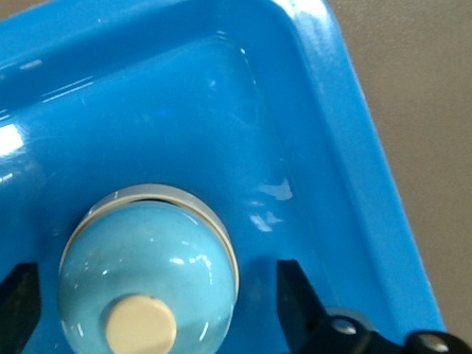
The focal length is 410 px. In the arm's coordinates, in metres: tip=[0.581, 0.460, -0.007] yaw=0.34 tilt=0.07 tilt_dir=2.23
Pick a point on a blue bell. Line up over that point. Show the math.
Blue bell: pixel (150, 281)
Where the gripper would land: (157, 269)
Error right in the picture ~ 0.001 m
Error up in the picture ~ 0.015 m (measured parallel to the ground, though from here the point appears below the landing spot)
Picture right, in the arm's axes = (cos(yaw), sin(yaw)) = (cos(0.34), sin(0.34)) = (0.943, 0.333)
Picture up, in the arm's axes = (-sin(yaw), cos(yaw)) = (-0.333, 0.943)
Move = error right * picture right + error up * picture up = 0.001 * (0.943, 0.333) + 0.015 * (-0.333, 0.943) = (-0.004, 0.014) m
Target = tip + move = (0.581, 0.460) + (-0.004, 0.014) = (0.577, 0.474) m
Length of the move = sqrt((-0.004)**2 + 0.014**2) = 0.015 m
Lined up before the move (within 0.02 m)? 0.015 < 0.02, so yes
